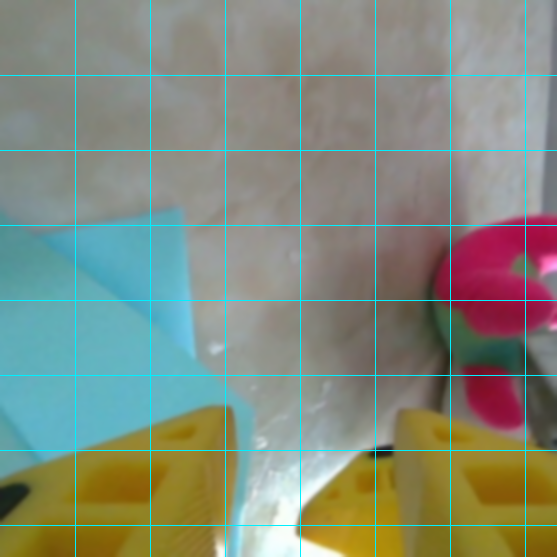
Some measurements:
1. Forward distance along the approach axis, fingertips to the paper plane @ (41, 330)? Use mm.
approx. 39 mm
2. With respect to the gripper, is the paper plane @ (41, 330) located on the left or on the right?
left
